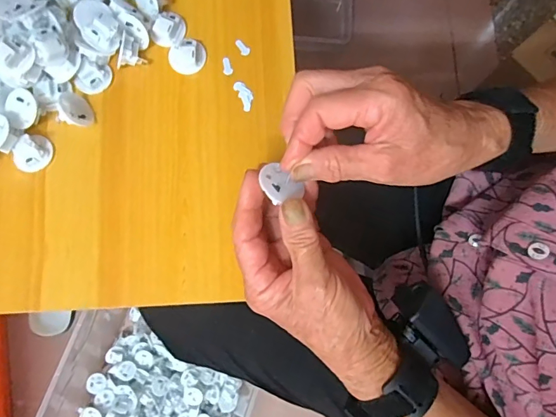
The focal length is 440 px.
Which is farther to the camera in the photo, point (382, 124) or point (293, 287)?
point (293, 287)

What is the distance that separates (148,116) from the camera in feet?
1.264

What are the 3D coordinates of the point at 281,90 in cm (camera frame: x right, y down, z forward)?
(0.3, -10.6, 39.3)

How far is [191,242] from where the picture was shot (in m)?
0.366

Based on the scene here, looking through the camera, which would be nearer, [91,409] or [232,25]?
[232,25]

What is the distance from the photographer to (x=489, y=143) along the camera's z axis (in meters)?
0.280

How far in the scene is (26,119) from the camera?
0.363 meters

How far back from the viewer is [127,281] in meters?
0.356

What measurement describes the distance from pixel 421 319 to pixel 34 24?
38.0 cm

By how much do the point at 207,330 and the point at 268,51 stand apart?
0.853 feet

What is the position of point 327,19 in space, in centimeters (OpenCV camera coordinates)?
(11.3, -43.3, 99.5)

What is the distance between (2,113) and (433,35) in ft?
3.056

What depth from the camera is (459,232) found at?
373 mm

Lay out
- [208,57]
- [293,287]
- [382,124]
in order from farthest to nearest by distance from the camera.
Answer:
[208,57], [293,287], [382,124]

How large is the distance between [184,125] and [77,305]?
0.571 feet

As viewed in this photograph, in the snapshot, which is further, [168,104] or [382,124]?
[168,104]

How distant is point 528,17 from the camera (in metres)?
1.005

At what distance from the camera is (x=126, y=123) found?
1.256 ft

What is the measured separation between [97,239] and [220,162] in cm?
12.2

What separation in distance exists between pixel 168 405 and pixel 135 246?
1.702 ft

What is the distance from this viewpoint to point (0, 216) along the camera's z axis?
36.5 centimetres

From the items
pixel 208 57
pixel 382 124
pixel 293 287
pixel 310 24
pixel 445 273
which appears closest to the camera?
pixel 382 124

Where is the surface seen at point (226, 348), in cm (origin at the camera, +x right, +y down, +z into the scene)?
(-4.7, 12.6, 39.1)
